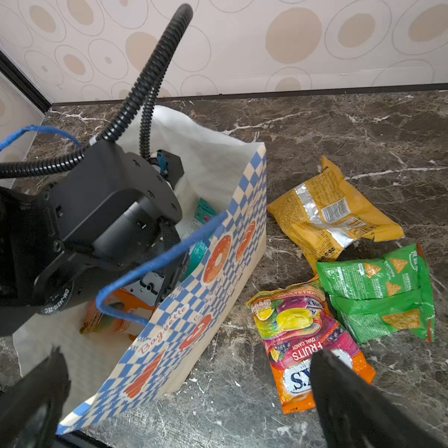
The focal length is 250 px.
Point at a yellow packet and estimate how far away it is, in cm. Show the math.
Location: (323, 213)
Edge pixels: (302, 250), (363, 196)
Size in pixels = sqrt((363 - 302)^2 + (250 - 196)^2) = 81 px
True size ≈ 13.1 cm
Depth = focal length * true size / size in pixels = 250 * 13.1 / 81 = 40.4 cm
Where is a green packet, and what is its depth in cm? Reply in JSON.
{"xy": [381, 291], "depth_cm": 34.2}
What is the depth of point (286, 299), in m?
0.393
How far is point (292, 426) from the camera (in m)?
0.366
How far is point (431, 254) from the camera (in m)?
0.395
